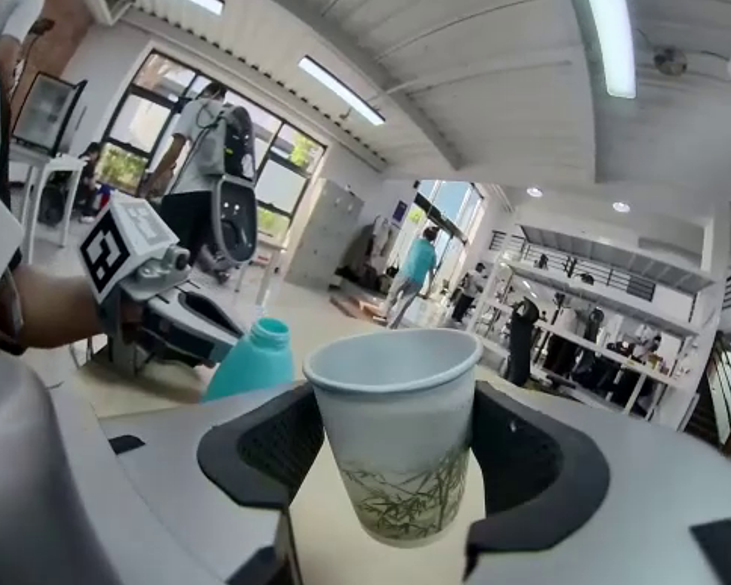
Input: Less than 2.5 m between the lens and point (263, 209)? Write 1 for yes and 0 for no.
Output: 0
Input: Does the camera see point (485, 165) from a shorter distance than point (323, 227)? Write 1 for yes and 0 for no.
Output: 1
Input: Does point (387, 115) appear deeper in the image than point (363, 256)? Write 1 for yes and 0 for no.
Output: 0
Input: how far away is point (370, 263) from the camera in this shot
Answer in a sentence.
Output: The depth of point (370, 263) is 4.92 m.
Input: Camera distance of point (484, 303)? Answer in a sentence.
Output: Point (484, 303) is at a depth of 2.00 m.
Input: Kindly provide the distance between point (387, 115) and point (370, 263). Answer in a sentence.
Output: The distance separating point (387, 115) and point (370, 263) is roughly 2.92 m.
Input: Between point (485, 165) and point (263, 209), how far is it? Answer in a sentence.
Output: A string stretched from point (263, 209) to point (485, 165) would measure 3.84 m.
Input: Give the 3D distance separating point (323, 227) and point (484, 303). Answer in a sentence.
Output: In the real scene, point (323, 227) and point (484, 303) are separated by 2.98 m, point to point.
